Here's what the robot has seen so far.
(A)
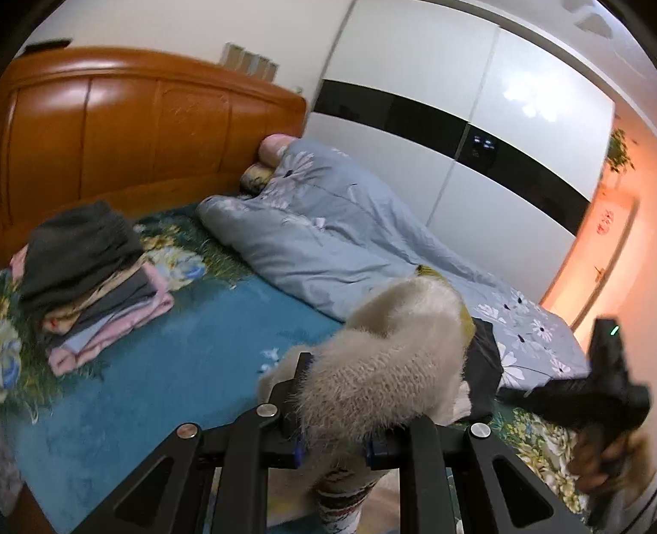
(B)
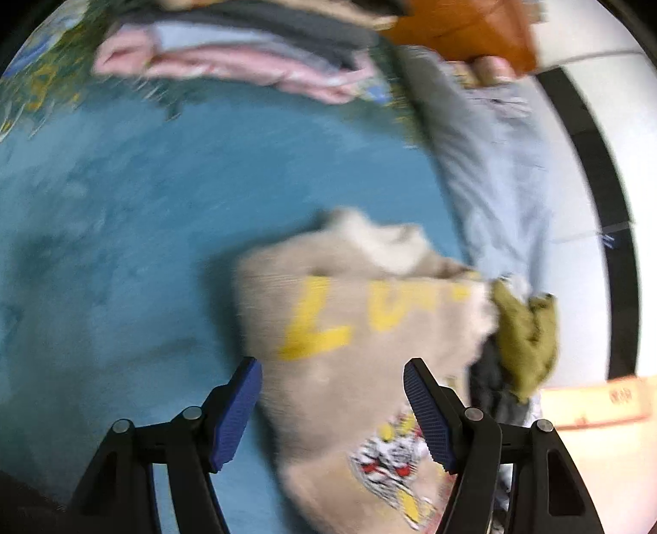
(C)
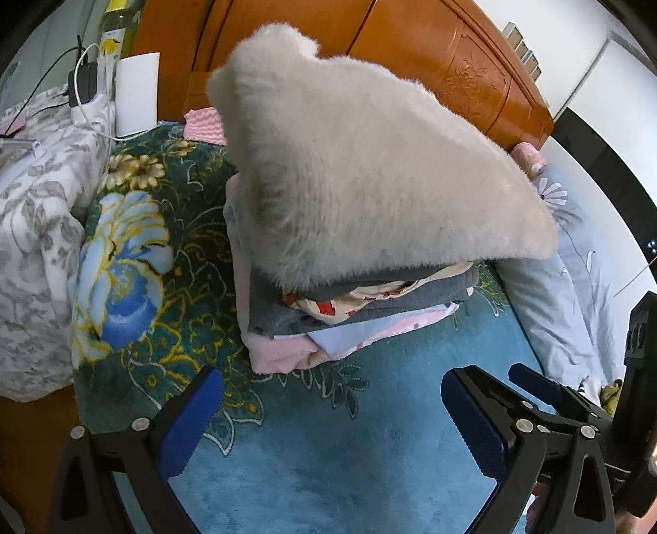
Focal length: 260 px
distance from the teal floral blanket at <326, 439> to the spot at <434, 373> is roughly 14.5 cm
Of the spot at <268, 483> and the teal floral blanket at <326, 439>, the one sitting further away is the teal floral blanket at <326, 439>.
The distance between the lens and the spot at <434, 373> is 25.4 cm.
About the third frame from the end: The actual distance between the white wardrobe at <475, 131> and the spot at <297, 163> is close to 119.5 cm.
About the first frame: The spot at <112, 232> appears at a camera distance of 32.0 cm.
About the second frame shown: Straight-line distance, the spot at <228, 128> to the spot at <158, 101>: 7.1 cm.
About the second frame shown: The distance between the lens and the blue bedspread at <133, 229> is 12.9 cm.
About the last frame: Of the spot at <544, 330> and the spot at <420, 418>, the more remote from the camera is the spot at <544, 330>.
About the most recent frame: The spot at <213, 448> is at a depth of 13.7 cm.
